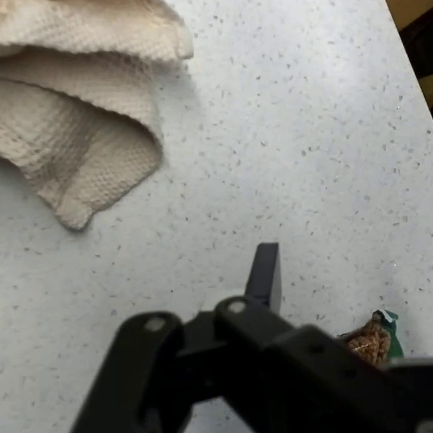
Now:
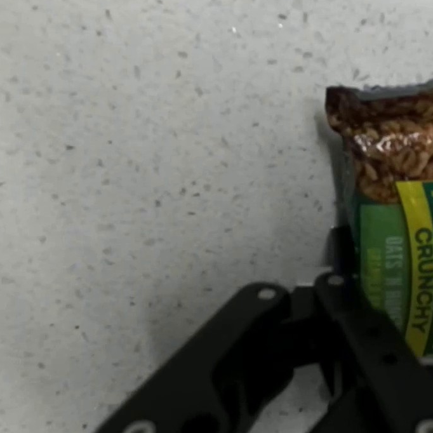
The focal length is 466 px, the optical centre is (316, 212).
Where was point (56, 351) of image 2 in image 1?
out of view
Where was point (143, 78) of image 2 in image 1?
hidden
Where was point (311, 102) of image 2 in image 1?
hidden
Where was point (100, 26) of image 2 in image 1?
hidden
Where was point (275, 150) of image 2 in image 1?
hidden
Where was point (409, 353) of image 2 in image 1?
on the gripper
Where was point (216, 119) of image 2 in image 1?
hidden
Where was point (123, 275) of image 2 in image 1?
out of view
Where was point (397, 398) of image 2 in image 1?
on the gripper
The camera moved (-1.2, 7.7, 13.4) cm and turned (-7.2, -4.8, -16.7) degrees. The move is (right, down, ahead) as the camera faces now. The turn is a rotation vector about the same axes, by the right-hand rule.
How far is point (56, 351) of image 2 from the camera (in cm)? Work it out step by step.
Match in image 1: out of view, so can't triangulate
Depth ~ 18.7 cm
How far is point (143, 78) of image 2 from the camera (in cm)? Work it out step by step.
Match in image 1: hidden, so can't triangulate
Depth ~ 15.7 cm
